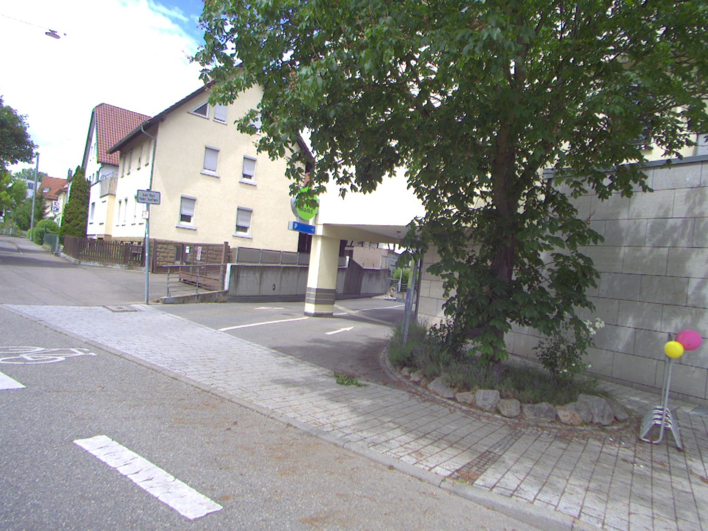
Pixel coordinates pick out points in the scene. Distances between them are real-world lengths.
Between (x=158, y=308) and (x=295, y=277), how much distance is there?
869cm

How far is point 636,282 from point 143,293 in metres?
13.4

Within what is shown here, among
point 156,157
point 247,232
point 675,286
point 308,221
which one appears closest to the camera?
point 675,286

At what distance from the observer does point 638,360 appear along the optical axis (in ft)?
26.9

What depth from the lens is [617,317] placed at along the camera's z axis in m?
8.58

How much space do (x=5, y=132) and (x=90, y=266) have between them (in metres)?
7.19

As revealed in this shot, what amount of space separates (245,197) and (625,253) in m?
21.8

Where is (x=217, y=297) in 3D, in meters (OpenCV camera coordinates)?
(-4.46, 1.01, 14.27)

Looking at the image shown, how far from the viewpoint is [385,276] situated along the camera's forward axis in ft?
110

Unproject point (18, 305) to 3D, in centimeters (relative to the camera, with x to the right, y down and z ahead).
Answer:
(-713, 82, 938)

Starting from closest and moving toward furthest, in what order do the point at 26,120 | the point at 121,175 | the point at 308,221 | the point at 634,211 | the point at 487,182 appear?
the point at 487,182
the point at 634,211
the point at 308,221
the point at 26,120
the point at 121,175

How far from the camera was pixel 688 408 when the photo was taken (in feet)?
23.1

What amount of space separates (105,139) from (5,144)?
22.6 m

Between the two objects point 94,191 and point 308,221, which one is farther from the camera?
point 94,191

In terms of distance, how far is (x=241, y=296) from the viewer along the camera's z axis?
15.6m

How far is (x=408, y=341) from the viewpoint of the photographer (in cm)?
753

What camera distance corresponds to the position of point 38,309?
30.2 ft

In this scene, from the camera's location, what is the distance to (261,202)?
2715 cm

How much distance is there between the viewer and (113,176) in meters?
30.8

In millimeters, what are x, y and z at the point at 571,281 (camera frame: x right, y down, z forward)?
(2915, 205, 5818)

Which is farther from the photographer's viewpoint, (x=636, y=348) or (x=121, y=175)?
(x=121, y=175)

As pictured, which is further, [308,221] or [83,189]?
[83,189]

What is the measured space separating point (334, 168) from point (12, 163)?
707 inches
